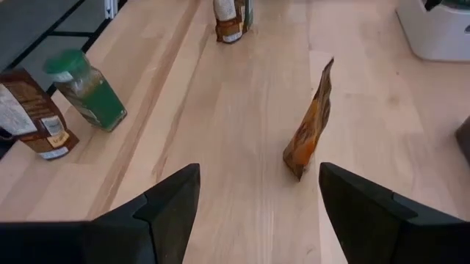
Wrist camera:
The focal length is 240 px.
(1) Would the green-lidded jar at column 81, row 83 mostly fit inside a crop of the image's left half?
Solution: yes
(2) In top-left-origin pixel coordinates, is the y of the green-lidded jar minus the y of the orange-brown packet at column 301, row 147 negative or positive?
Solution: negative
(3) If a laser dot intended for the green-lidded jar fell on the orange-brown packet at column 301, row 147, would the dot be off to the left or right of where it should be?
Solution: right
